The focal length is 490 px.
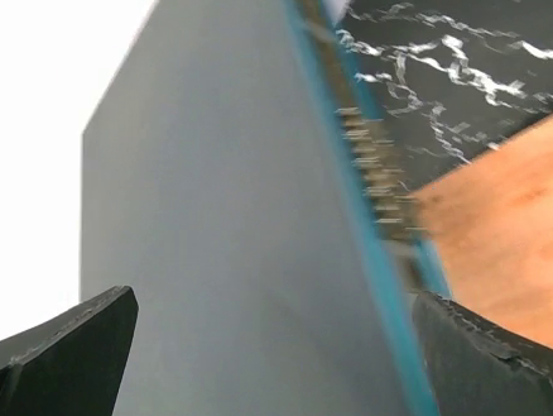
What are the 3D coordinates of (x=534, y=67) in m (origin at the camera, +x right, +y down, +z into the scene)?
(0.243, -0.132, 0.464)

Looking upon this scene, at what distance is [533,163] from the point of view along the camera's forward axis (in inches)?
17.32

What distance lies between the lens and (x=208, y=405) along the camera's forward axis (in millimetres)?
227

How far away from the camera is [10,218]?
51.5cm

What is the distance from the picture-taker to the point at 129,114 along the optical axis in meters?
0.396

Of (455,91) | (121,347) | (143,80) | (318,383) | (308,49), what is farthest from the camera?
(455,91)

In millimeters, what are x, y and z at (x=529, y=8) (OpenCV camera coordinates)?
(243, -191, 477)

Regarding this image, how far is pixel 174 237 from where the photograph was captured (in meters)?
0.290

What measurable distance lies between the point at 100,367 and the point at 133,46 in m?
0.363

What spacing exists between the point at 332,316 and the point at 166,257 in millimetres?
145

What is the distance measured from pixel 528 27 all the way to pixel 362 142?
369mm

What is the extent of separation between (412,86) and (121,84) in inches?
12.58

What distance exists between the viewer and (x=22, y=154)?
1.637 ft

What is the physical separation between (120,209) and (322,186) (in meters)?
0.218

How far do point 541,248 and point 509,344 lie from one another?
375 mm

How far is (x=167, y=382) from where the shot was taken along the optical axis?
262 mm

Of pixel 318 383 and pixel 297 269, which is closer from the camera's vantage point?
pixel 318 383

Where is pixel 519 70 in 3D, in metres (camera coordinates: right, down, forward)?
(0.233, -0.132, 0.474)

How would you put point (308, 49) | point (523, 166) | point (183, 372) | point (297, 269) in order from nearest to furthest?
point (297, 269) → point (308, 49) → point (183, 372) → point (523, 166)

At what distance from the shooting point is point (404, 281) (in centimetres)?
17.1

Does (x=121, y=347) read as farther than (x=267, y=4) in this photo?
No

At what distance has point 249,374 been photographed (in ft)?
0.683

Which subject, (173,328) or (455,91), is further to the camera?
(455,91)
